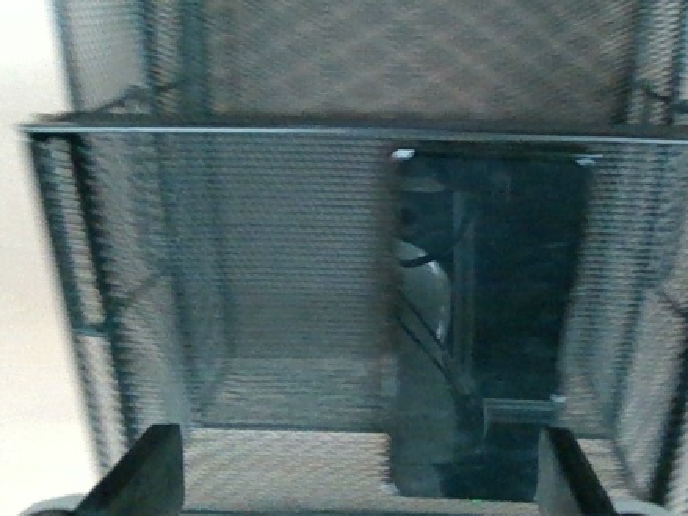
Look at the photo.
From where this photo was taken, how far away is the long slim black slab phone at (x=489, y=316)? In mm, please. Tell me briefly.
From the lens, the long slim black slab phone at (x=489, y=316) is about 227 mm away.

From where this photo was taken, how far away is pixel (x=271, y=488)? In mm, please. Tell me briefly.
From the lens, pixel (x=271, y=488) is about 315 mm away.

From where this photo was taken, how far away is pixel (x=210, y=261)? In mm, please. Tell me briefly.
From the lens, pixel (x=210, y=261) is about 384 mm away.

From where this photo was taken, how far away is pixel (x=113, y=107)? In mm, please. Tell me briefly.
From the lens, pixel (x=113, y=107) is about 249 mm away.

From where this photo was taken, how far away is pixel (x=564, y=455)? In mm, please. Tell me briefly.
From the lens, pixel (x=564, y=455) is about 129 mm away.

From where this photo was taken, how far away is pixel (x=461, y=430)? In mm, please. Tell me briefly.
From the lens, pixel (x=461, y=430) is about 254 mm away.

